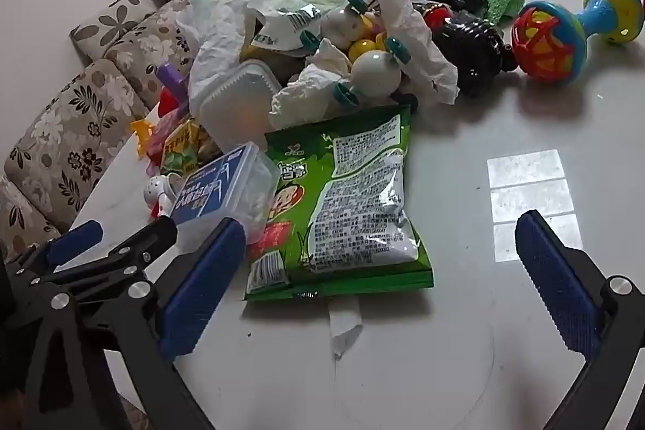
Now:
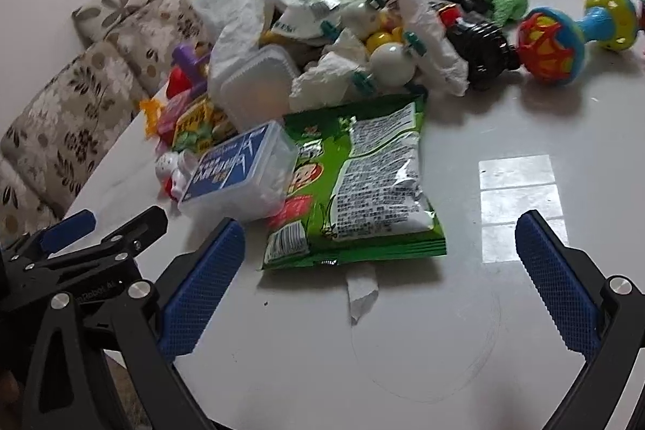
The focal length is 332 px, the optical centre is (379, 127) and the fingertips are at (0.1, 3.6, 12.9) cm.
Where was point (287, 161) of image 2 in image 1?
[267, 184]
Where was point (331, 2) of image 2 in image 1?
[311, 11]
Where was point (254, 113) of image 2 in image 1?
[235, 133]
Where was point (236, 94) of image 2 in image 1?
[216, 113]
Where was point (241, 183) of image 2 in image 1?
[216, 211]
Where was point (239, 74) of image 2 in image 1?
[218, 93]
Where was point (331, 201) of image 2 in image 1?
[308, 229]
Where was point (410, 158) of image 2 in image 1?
[393, 179]
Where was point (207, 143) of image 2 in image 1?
[193, 164]
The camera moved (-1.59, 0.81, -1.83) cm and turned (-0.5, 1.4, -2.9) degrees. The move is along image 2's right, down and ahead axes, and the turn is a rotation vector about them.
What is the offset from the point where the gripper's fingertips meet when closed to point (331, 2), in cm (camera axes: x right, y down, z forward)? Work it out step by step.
Match in image 1: (311, 11)
Lens distortion: small
Without the rotation = (311, 11) rotated by (0.5, -1.4, 2.9) degrees = (308, 4)
Parallax in x = 308 - 331 = -23 px
Pixels from centre = 308 - 379 = -71 px
Depth = (focal length · move right - pixels from centre · move ahead) / parallax = (332 · (-1.59) - (-71) · (-1.83)) / (-23) = (-527.88 - 129.93) / (-23) = -657.81 / (-23) = 28.6 cm
Right of the camera ≈ -4.4 cm
Down from the camera ≈ -11.4 cm
Offset = (right, down, depth) - fingertips = (-4.4, -11.4, 28.6) - (0.1, 3.6, 12.9) = (-4.5, -15.0, 15.7) cm
Between the fingers? no
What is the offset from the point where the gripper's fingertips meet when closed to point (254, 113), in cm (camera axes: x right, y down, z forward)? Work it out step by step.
Match in image 1: (235, 133)
Lens distortion: too large to triangulate
Estimated depth ≈ 26.4 cm
Right of the camera ≈ -10.5 cm
Down from the camera ≈ -1.2 cm
Offset = (right, down, depth) - fingertips = (-10.5, -1.2, 26.4) - (0.1, 3.6, 12.9) = (-10.6, -4.8, 13.5) cm
Between the fingers? no
